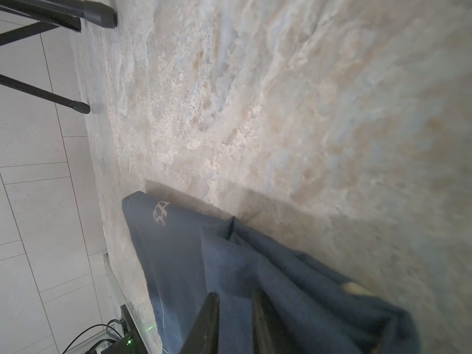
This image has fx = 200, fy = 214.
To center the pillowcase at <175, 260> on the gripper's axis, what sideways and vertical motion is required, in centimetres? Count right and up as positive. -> -5.8, -5.1
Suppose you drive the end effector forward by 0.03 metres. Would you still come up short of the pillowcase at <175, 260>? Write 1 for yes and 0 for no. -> 1
